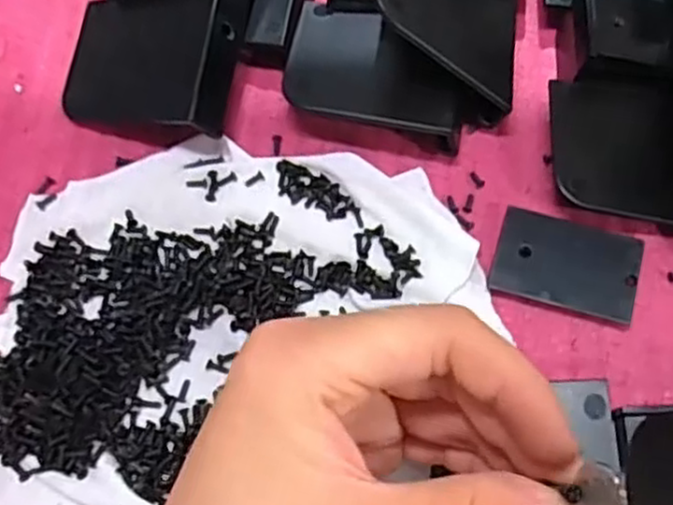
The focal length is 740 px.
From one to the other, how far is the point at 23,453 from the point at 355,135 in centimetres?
16.9

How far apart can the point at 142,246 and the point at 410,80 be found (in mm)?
126

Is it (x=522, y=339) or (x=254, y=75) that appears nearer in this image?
(x=522, y=339)

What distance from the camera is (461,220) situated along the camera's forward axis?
295mm

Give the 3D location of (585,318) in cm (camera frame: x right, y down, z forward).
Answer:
(9.5, 2.5, 27.4)

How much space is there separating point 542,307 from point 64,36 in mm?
238

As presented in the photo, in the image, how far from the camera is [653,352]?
26.6 cm

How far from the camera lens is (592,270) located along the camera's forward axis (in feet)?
0.897

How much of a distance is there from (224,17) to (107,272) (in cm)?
11.1

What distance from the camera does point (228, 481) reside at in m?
0.177

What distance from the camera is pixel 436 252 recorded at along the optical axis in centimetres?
28.6

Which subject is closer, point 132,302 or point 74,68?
point 132,302

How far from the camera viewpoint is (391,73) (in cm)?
30.8

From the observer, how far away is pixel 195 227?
0.300 meters

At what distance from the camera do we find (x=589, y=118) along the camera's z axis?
0.293 meters

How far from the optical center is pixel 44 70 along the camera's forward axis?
341 millimetres

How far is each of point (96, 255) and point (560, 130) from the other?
187 mm

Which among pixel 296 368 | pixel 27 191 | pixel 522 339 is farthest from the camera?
pixel 27 191

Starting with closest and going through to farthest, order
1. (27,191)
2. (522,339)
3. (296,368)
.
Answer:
(296,368) < (522,339) < (27,191)

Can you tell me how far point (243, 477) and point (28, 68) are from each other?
0.783ft

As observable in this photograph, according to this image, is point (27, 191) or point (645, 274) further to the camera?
point (27, 191)

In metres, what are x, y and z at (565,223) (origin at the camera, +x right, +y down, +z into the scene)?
(0.090, -0.011, 0.283)

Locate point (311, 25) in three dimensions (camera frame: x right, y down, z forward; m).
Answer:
(-0.010, -0.096, 0.319)
